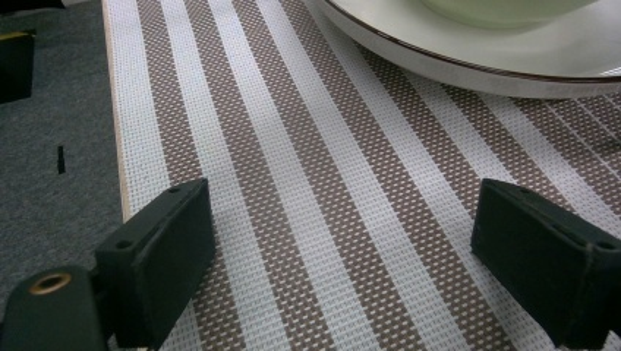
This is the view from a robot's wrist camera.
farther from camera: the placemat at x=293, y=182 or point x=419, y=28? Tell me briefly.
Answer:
From the camera's viewpoint, the farther of the placemat at x=293, y=182 and point x=419, y=28 is point x=419, y=28.
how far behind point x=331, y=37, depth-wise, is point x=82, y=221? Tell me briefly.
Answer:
From the viewpoint, point x=82, y=221 is farther than point x=331, y=37 by approximately 64.3 centimeters.
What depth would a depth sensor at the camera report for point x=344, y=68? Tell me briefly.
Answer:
In this image, the depth of point x=344, y=68 is roughly 13.9 centimeters.
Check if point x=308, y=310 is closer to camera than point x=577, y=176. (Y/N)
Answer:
Y
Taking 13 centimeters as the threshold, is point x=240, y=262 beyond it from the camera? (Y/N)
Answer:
N
